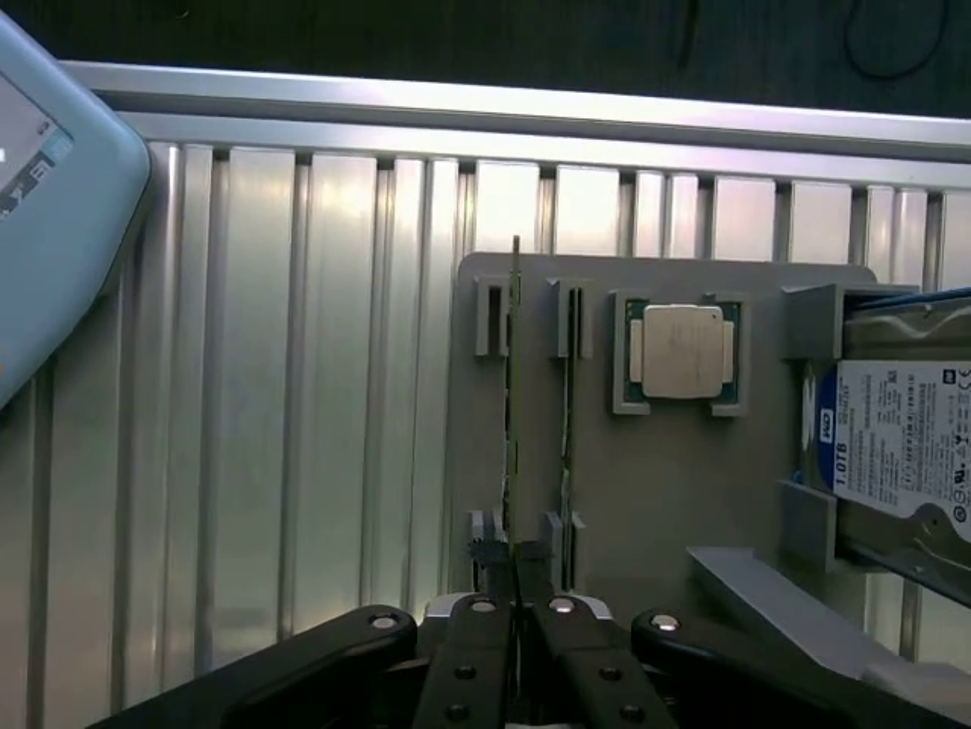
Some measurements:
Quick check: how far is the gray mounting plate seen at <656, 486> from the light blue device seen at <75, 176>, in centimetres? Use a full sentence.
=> The estimated distance from the light blue device seen at <75, 176> to the gray mounting plate seen at <656, 486> is 29.6cm.
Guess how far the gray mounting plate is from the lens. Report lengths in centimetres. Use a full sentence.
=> Looking through the camera, the gray mounting plate is about 29.1cm away.
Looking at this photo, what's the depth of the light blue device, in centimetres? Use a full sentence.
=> The light blue device has a depth from the camera of 25.2cm.
